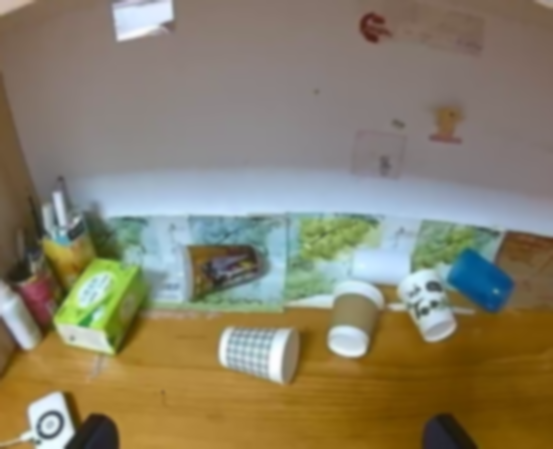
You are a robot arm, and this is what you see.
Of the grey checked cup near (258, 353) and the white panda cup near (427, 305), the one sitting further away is the white panda cup.
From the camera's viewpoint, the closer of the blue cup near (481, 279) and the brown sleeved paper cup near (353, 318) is the brown sleeved paper cup.
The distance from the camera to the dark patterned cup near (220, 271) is 553 mm.
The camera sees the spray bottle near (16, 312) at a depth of 454 mm.
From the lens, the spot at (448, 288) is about 597 mm away.
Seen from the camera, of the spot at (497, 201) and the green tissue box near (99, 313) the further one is the spot at (497, 201).
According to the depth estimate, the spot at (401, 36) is 437 mm from the camera.
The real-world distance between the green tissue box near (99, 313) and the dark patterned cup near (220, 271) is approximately 183 mm.
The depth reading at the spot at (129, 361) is 475 mm.
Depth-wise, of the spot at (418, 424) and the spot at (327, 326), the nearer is the spot at (418, 424).
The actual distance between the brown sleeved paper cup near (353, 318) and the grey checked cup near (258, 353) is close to 130 mm.
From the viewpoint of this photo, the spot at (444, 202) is 559 mm away.
